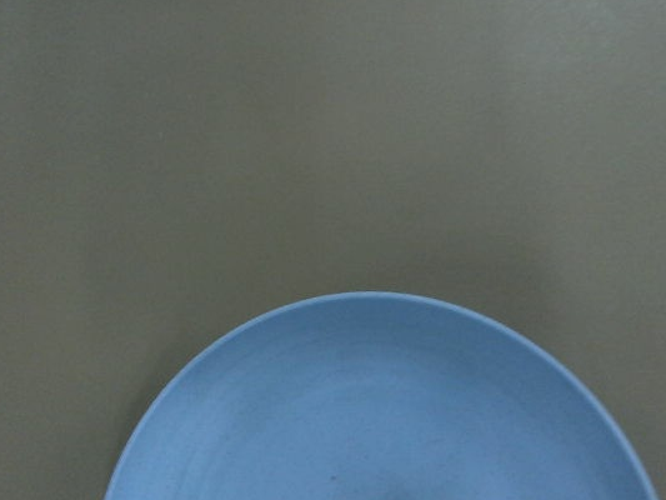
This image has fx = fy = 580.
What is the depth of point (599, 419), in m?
0.23
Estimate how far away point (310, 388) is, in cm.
26.4
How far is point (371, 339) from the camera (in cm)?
25.6
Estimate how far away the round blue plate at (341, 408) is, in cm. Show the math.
True size ≈ 18.9 cm
Opposite edges: (146, 412), (605, 412)
Size in the image = 605 − 146 = 459 px
Distance = focal length × true size / size in the image = 580 × 18.9 / 459 = 23.9 cm
